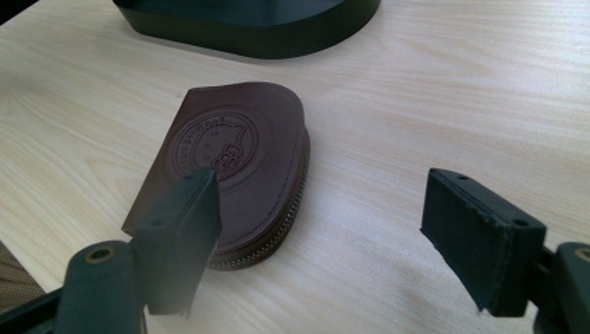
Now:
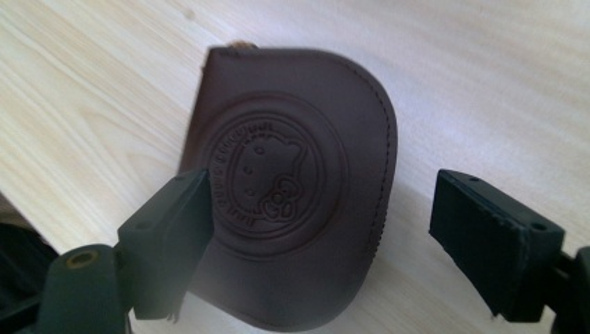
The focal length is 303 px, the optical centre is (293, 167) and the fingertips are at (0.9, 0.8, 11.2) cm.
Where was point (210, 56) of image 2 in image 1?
[187, 94]
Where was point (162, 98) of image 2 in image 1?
[150, 141]
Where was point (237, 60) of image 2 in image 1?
[204, 93]
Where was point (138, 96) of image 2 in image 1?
[133, 143]
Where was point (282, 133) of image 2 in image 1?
[231, 122]
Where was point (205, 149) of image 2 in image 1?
[175, 140]
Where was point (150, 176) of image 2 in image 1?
[131, 191]
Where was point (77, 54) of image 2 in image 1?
[93, 127]
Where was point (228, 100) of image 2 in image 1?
[195, 113]
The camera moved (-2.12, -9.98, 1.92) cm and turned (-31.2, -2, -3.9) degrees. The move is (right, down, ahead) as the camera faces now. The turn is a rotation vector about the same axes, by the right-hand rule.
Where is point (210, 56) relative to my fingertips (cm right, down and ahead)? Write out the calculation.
Match in image 1: (187, 94)
Lens distortion: small
Without the rotation = (187, 94) rotated by (31.2, 2, 3.9) degrees = (176, -141)
Shift in y = -141 − 56 = -197 px
Pixels from centre = -141 − 167 = -308 px
Depth = (focal length × move down − pixels from centre × move ahead) ÷ shift = (303 × (-9.98) − (-308) × 1.92) ÷ (-197) = (-3023.94 − (-591.36)) ÷ (-197) = -2432.58 ÷ (-197) = 12.3 cm
Right of the camera = (x − centre x) × depth ÷ focal length = (210 − 293) × 12.3 ÷ 303 = -3.4 cm
Down from the camera = (y − centre y) × depth ÷ focal length = (56 − 167) × 12.3 ÷ 303 = -4.5 cm
Offset = (right, down, depth) − fingertips = (-3.4, -4.5, 12.3) − (0.9, 0.8, 11.2) = (-4.3, -5.3, 1.1) cm
Would closing now pinch that exact spot? no
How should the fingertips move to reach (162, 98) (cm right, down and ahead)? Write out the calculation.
Match in image 1: (150, 141)
Lens distortion: small
Without the rotation = (150, 141) rotated by (31.2, 2, 3.9) degrees = (139, -64)
Shift in y = -64 − 98 = -162 px
Pixels from centre = -64 − 167 = -231 px
Depth = (focal length × move down − pixels from centre × move ahead) ÷ shift = (303 × (-9.98) − (-231) × 1.92) ÷ (-162) = (-3023.94 − (-443.52)) ÷ (-162) = -2580.42 ÷ (-162) = 15.9 cm
Right of the camera = (x − centre x) × depth ÷ focal length = (162 − 293) × 15.9 ÷ 303 = -6.9 cm
Down from the camera = (y − centre y) × depth ÷ focal length = (98 − 167) × 15.9 ÷ 303 = -3.6 cm
Offset = (right, down, depth) − fingertips = (-6.9, -3.6, 15.9) − (0.9, 0.8, 11.2) = (-7.8, -4.4, 4.7) cm
Would closing now pinch that exact spot? no
